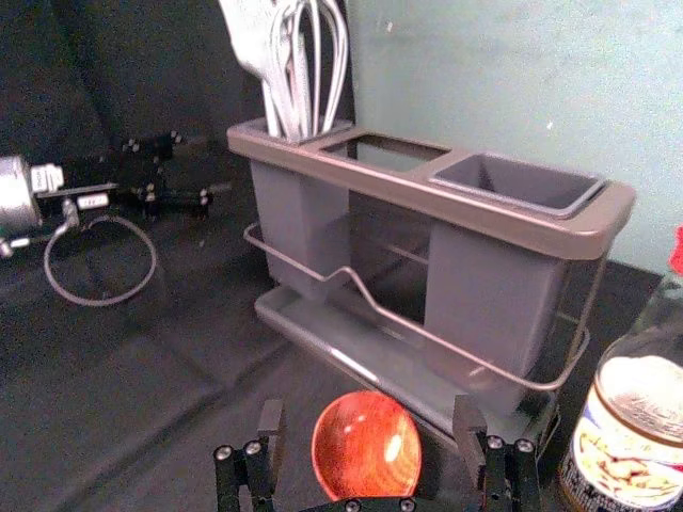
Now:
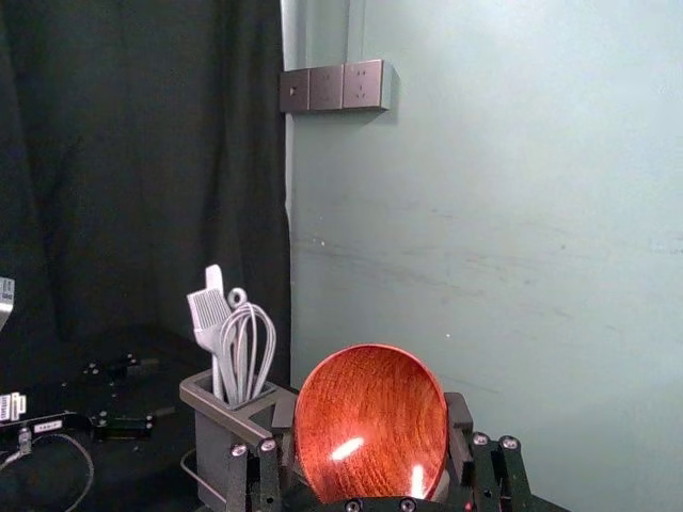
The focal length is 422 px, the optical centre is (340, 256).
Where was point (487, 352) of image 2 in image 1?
[600, 139]
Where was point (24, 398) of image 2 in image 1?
[59, 171]
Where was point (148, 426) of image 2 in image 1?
[203, 201]
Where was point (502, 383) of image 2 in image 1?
[616, 176]
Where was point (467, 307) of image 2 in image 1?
[581, 82]
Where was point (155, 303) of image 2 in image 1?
[205, 114]
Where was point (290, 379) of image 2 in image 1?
hidden
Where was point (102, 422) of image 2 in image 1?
[151, 196]
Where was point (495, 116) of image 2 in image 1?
out of view
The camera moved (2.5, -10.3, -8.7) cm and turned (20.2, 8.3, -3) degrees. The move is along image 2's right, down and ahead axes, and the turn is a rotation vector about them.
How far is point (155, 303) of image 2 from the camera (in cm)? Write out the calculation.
In image 1: (205, 114)
Lens distortion: small
With the camera's turn undone = (205, 114) rotated by (-20.2, -8.3, 3) degrees = (147, 256)
Disparity in y = 256 - 303 = -47 px
Pixels from centre = 256 - 256 = 0 px
Depth = (focal length · move down - pixels from centre · move ahead) / disparity = (422 · (-10.3) - 0 · (-8.7)) / (-47) = (-4346.6 - 0) / (-47) = -4346.6 / (-47) = 92.5 cm
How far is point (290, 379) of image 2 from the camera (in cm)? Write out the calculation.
In image 1: hidden, so can't triangulate
Depth ≈ 111.8 cm
